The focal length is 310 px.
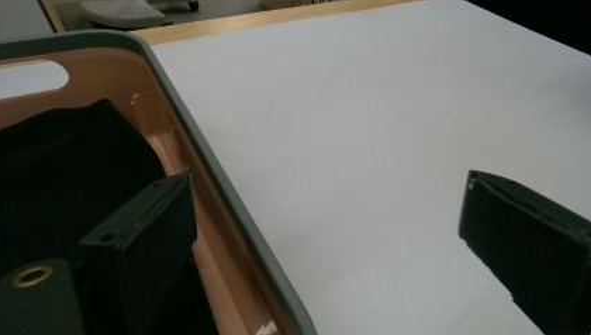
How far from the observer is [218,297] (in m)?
0.182

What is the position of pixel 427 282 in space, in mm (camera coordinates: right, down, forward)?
(88, 76, 203)

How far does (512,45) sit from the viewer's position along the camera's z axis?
473 millimetres

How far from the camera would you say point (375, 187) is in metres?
0.255

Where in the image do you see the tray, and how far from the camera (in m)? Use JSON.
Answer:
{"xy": [228, 210], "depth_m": 0.129}

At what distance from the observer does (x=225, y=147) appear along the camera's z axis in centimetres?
27.1

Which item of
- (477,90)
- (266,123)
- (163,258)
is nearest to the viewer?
(163,258)

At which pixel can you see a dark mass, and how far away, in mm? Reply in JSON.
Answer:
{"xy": [58, 173], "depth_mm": 198}

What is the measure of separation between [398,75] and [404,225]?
22.5cm

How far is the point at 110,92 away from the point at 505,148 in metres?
0.363

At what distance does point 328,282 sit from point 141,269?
0.152 meters

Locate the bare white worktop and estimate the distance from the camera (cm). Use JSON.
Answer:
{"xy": [362, 140], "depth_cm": 29.3}

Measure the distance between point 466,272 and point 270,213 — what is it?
143 millimetres

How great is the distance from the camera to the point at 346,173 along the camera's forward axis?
0.861 feet

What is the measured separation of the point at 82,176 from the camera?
203mm

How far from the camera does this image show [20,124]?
203mm

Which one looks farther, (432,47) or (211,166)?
(432,47)

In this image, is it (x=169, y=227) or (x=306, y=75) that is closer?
(x=169, y=227)

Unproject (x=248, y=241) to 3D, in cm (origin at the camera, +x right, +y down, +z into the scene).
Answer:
(-1.8, 2.9, 11.8)

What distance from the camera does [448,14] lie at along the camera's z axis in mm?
541
